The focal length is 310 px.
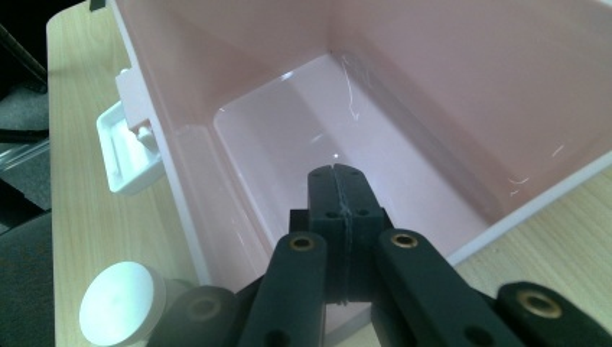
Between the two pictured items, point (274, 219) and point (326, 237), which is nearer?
point (326, 237)

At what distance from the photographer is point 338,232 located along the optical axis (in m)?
0.080

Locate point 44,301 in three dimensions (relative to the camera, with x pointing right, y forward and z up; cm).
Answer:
(-25.8, 30.8, -12.7)

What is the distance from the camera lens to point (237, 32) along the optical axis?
0.774ft

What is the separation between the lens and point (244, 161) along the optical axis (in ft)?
0.822

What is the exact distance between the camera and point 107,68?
1.127 ft

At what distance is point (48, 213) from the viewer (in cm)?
38.1

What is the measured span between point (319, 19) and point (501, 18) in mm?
152

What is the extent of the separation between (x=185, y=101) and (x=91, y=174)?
4.57 inches

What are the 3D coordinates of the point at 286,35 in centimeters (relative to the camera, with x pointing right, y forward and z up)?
(-1.6, 25.9, 11.4)

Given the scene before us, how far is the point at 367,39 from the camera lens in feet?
0.879

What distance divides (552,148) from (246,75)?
22.0 centimetres

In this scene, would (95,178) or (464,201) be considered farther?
(95,178)

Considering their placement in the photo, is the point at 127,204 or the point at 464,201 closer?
the point at 464,201

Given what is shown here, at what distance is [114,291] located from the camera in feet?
0.533

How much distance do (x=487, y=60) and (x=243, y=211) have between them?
0.182 m

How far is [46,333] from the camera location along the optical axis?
0.304 metres
